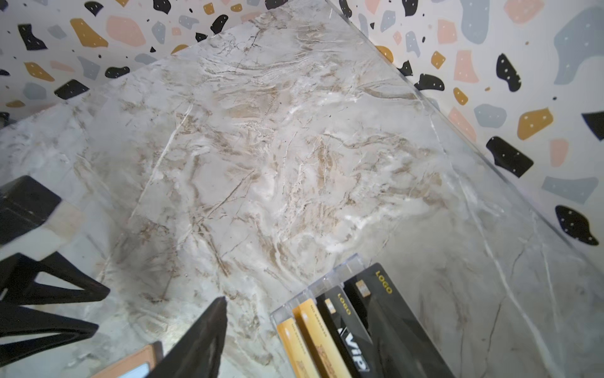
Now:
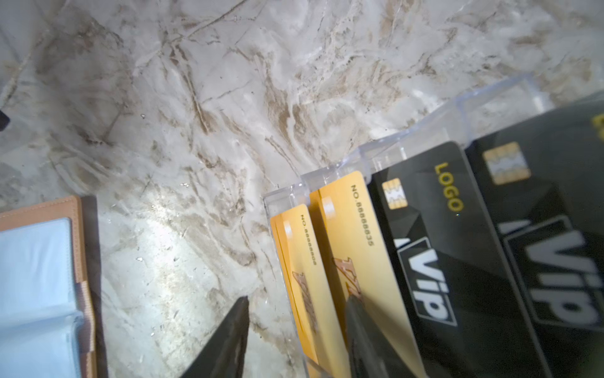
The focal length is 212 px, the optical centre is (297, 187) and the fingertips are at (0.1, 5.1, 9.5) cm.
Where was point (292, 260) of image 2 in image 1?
[294, 353]
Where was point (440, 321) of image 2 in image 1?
[364, 370]
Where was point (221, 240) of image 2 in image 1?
[247, 350]
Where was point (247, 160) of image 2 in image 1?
[255, 287]
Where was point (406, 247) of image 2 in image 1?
[342, 333]
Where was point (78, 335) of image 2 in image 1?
out of view
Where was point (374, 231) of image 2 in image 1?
[325, 328]
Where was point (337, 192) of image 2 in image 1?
[306, 308]
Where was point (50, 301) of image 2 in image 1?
out of view
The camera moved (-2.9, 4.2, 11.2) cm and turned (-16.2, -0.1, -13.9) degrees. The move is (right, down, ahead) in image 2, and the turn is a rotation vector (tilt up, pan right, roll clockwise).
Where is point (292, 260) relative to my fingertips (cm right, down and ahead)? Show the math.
In image 1: (294, 353)
Lens distortion: small
Without the rotation = (294, 353) rotated by (16.2, 0.1, 13.9) degrees = (268, 268)
Disparity in x = 268 - 292 = -24 px
Pixels from centre = 268 - 297 = -29 px
Depth = (focal length * move right - pixels from centre * move ahead) / disparity = (212 * (-2.9) - (-29) * 11.2) / (-24) = (-614.8 - (-324.8)) / (-24) = -290 / (-24) = 12.1 cm
Right of the camera ~ -0.3 cm
Down from the camera ~ 3.9 cm
Offset = (right, down, depth) - fingertips = (-0.3, 3.9, 12.1) - (0.1, 5.1, 9.5) = (-0.4, -1.2, 2.6) cm
Would closing now pinch that exact spot? no
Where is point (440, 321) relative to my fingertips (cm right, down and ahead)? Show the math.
In image 1: (364, 370)
Lens distortion: small
Without the rotation = (364, 370) rotated by (16.2, 0.1, 13.9) degrees = (321, 293)
Disparity in x = 321 - 440 = -119 px
Pixels from centre = 321 - 297 = 24 px
Depth = (focal length * move right - pixels from centre * move ahead) / disparity = (212 * (-2.9) - 24 * 11.2) / (-119) = (-614.8 - 268.8) / (-119) = -883.6 / (-119) = 7.4 cm
Right of the camera ~ 5.0 cm
Down from the camera ~ 4.4 cm
Offset = (right, down, depth) - fingertips = (5.0, 4.4, 7.4) - (0.1, 5.1, 9.5) = (4.9, -0.7, -2.1) cm
Would closing now pinch that exact spot? maybe
